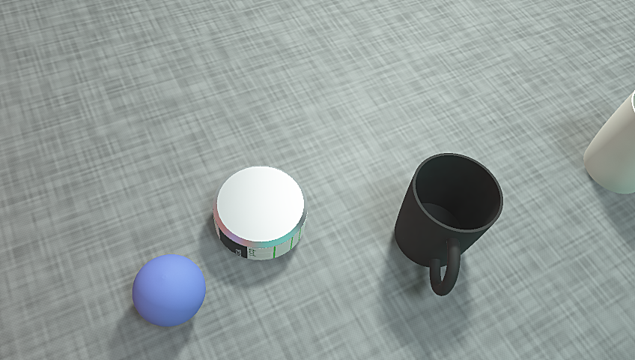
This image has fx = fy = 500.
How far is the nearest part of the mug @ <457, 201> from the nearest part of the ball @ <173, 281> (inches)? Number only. 7.0
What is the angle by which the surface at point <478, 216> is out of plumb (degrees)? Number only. 3
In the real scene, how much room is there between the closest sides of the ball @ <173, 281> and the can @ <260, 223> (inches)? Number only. 1.4
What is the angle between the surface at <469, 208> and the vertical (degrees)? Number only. 4
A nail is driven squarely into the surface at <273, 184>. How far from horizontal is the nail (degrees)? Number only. 90
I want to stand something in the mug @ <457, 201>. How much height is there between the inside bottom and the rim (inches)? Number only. 3.0
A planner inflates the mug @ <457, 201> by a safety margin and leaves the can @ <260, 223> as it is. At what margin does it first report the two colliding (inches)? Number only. 3.3
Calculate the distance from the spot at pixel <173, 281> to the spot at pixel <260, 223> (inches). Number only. 3.6
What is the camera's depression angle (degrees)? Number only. 57
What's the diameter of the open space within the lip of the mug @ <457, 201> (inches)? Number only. 2.8
